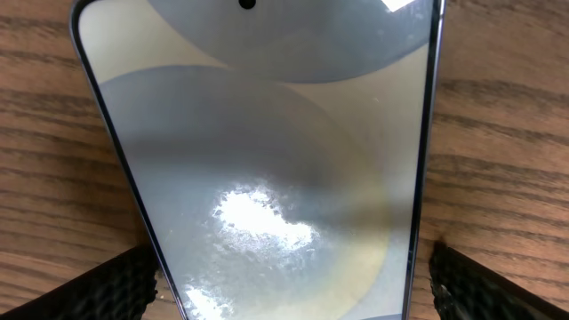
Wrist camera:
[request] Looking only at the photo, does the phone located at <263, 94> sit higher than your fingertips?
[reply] yes
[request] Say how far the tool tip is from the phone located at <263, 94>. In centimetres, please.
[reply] 5.6 cm
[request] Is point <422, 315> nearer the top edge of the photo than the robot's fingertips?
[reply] no
